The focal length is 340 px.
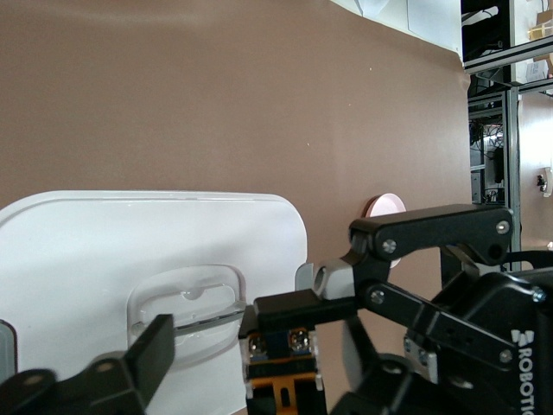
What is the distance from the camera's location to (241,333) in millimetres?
127

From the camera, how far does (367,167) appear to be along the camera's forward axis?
0.773 m

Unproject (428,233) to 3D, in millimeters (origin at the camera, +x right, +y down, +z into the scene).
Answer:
(55, 8, 123)

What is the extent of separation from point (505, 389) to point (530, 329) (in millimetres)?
22

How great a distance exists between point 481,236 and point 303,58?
1.926 ft

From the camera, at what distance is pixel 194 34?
1.587 ft

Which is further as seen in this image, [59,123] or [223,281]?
[59,123]

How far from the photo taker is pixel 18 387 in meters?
0.097

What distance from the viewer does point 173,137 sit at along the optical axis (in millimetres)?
465

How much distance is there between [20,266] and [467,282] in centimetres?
27.4

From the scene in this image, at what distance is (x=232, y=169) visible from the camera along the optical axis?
530 millimetres

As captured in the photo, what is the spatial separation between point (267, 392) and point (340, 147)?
63.0 centimetres

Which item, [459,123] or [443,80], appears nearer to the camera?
[443,80]

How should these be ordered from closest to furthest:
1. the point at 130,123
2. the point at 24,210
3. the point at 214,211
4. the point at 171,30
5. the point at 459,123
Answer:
the point at 24,210, the point at 214,211, the point at 130,123, the point at 171,30, the point at 459,123

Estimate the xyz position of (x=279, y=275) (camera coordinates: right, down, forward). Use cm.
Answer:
(0.0, 7.5, 39.3)

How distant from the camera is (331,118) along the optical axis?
2.249 feet

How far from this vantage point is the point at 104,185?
407 mm
